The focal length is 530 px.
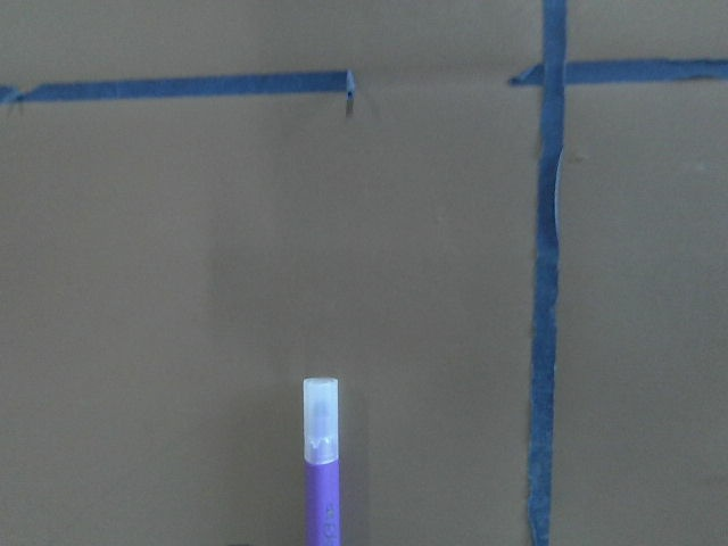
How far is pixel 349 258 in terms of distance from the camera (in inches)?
9.65

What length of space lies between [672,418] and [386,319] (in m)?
0.127

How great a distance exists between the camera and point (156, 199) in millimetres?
264

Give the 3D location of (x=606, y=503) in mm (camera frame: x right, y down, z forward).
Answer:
(103, 99, 223)

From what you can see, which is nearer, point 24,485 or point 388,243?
point 388,243

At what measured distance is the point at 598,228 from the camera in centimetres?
22.5

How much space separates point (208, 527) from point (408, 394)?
12.0cm

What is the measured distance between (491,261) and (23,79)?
0.262m

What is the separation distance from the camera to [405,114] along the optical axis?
24.1 centimetres

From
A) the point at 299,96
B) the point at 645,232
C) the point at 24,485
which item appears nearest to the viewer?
the point at 645,232

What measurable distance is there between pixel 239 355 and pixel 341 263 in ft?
0.221

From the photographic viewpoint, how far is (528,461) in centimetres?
22.9

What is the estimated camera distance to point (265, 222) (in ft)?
0.831

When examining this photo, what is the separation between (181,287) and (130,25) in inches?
5.39

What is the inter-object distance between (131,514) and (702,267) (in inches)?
11.39

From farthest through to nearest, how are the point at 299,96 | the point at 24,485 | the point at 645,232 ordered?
the point at 24,485 > the point at 299,96 > the point at 645,232

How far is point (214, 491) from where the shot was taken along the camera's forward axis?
0.256 metres

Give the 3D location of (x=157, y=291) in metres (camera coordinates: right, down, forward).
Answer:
(-0.104, 0.010, 0.263)

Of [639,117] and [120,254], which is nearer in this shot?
[639,117]

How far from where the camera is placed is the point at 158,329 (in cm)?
26.3

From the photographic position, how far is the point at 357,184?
24.5 centimetres

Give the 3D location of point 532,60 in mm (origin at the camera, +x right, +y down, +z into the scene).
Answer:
(74, -93, 231)

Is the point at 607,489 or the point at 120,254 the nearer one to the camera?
the point at 607,489
